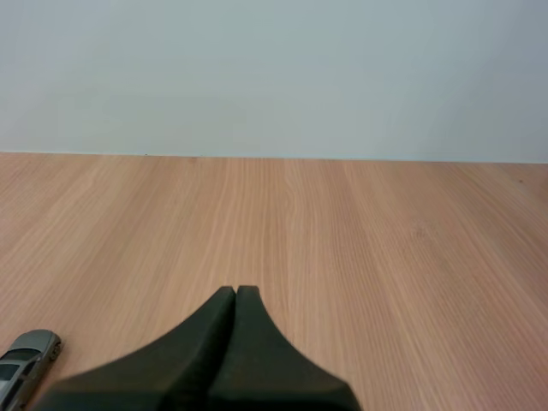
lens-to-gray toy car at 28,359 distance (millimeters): 209
